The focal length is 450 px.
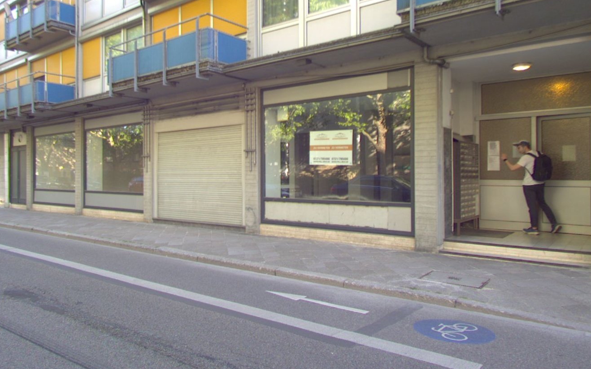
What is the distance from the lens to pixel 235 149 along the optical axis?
10.9 m

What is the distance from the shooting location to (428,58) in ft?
26.7

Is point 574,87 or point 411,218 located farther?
point 574,87

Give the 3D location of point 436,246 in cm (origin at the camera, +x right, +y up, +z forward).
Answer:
(239, -104, 815)

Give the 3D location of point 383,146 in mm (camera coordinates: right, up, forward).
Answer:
(3747, 1637, 20103)

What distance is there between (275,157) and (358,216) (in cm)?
269

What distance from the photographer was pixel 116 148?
20.4 metres

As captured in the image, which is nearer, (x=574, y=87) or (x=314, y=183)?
(x=574, y=87)

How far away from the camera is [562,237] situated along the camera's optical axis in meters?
9.32

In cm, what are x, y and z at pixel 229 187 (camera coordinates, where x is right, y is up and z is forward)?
(-164, -8, 1102)

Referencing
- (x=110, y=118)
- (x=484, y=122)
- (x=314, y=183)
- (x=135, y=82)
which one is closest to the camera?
(x=484, y=122)

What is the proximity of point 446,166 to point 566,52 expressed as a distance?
2565 millimetres

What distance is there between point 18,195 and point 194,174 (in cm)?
1108

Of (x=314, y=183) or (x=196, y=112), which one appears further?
(x=314, y=183)

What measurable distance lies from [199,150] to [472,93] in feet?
21.5

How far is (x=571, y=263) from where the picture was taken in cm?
736

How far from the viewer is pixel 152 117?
486 inches

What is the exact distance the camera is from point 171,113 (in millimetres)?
12151

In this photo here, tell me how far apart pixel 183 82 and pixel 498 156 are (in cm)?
710

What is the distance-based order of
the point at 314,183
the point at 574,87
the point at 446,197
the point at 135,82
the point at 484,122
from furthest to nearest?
1. the point at 314,183
2. the point at 135,82
3. the point at 484,122
4. the point at 574,87
5. the point at 446,197

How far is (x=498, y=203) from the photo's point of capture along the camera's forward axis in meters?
9.97

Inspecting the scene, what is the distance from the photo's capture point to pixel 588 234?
919 centimetres

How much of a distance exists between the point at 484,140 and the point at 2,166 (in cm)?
2031
